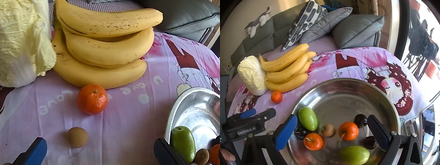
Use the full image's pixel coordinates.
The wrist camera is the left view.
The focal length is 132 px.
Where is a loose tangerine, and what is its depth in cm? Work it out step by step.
Location: (92, 99)
Opposite edges: (76, 99), (107, 99)
Apparent size = 107 - 76 = 31 px
Real size ≈ 4.1 cm
Depth = focal length · real size / apparent size = 132 · 4.1 / 31 = 17.5 cm
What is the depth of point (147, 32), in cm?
19.2
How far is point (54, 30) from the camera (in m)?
0.165
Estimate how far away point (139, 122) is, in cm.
18.1
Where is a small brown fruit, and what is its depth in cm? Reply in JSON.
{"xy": [77, 136], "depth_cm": 14.5}
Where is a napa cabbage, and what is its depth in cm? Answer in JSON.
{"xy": [12, 27], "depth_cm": 8.9}
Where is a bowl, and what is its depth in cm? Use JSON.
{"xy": [207, 104], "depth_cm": 19.6}
